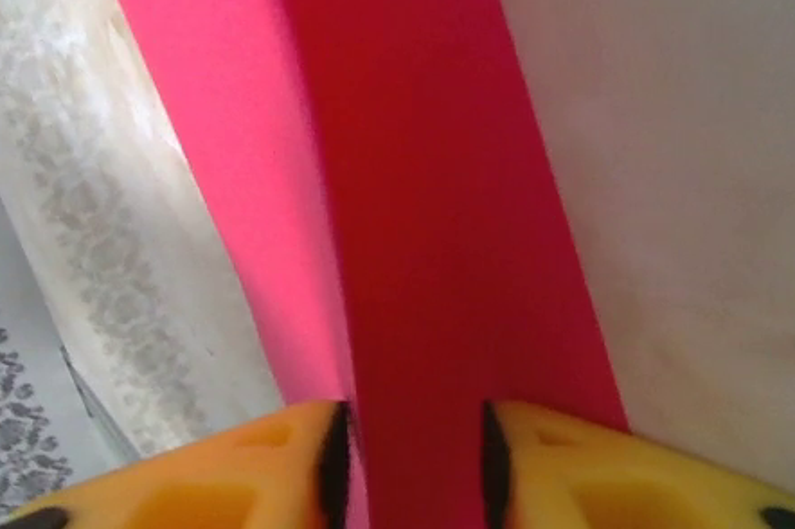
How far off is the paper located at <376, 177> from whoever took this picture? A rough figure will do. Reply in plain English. Looks like 3 in.
